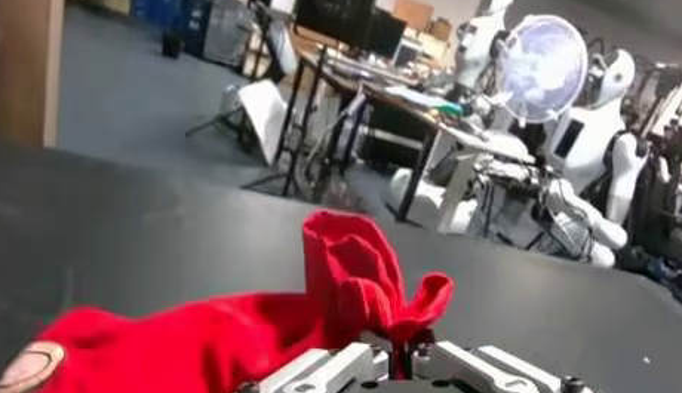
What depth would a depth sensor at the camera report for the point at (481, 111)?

2.51m

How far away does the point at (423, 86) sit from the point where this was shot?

3.17m

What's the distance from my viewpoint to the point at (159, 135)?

3.17m

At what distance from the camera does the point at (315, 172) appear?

2.61m

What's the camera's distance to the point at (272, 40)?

3.66m

